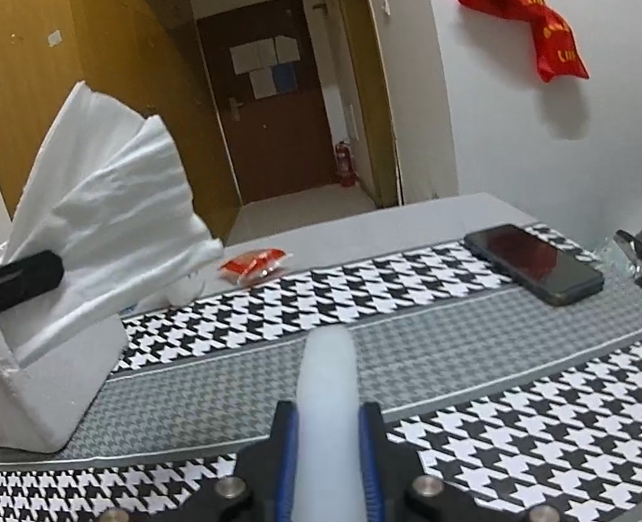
Q: In this picture, how far from the camera is the houndstooth-covered table at column 546, row 388? (in cm)
A: ~21.7 cm
Q: The white foam box at column 29, row 382 vs point column 101, row 292: is the first one nearer the camera? (yes/no)
A: No
Q: Does the pale translucent soft stick at column 327, row 408 fall at a range of less than 25 cm from the camera? (yes/no)
A: Yes
Q: depth check: point column 22, row 333 vs point column 464, row 92, which is farther
A: Point column 464, row 92
Q: Ranking point column 295, row 279 and point column 491, row 136 by distance from the camera, which comes out farther?
A: Point column 491, row 136
